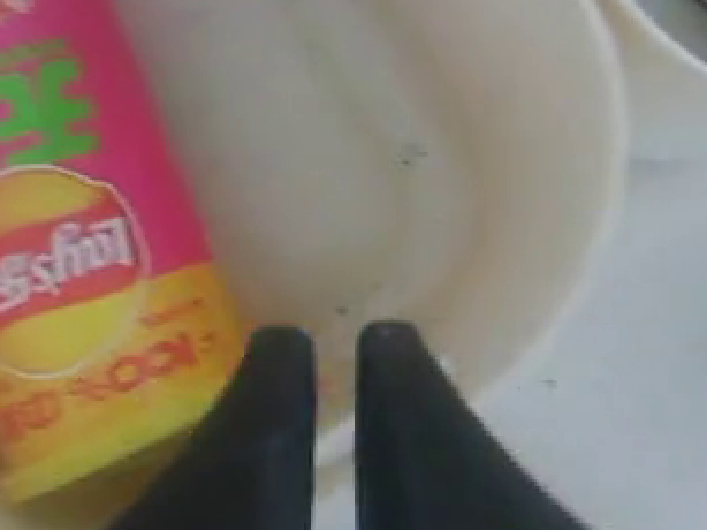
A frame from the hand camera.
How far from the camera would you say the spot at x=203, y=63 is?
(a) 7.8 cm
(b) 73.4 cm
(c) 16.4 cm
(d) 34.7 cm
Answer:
d
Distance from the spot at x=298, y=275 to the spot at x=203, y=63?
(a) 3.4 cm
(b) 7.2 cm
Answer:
b
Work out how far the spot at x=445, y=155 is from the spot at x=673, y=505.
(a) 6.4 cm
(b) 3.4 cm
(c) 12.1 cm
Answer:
c
